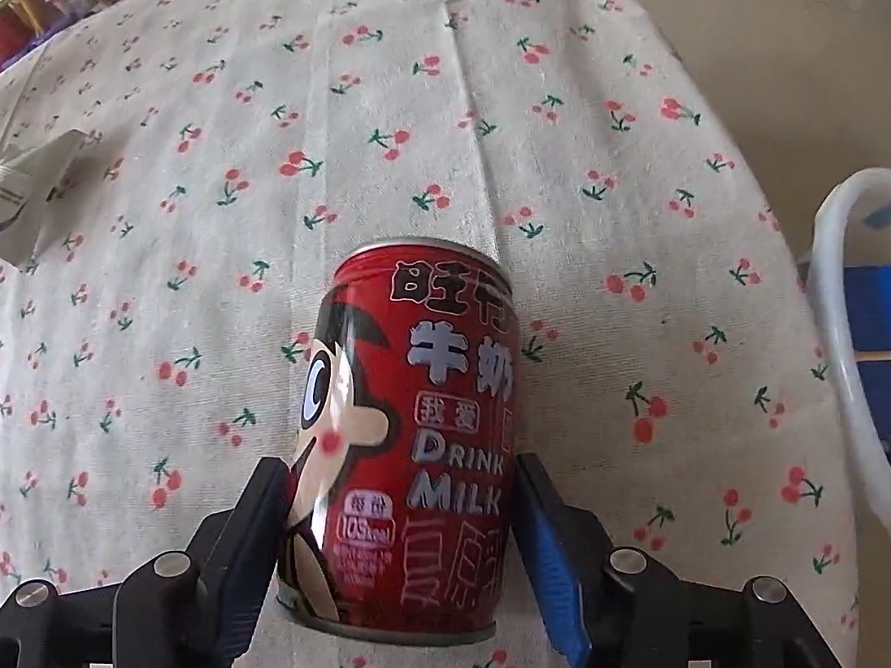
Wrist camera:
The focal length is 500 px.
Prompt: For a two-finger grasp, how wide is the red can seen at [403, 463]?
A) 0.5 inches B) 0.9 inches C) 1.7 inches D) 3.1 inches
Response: C)

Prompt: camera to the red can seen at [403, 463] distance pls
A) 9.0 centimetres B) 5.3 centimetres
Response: A)

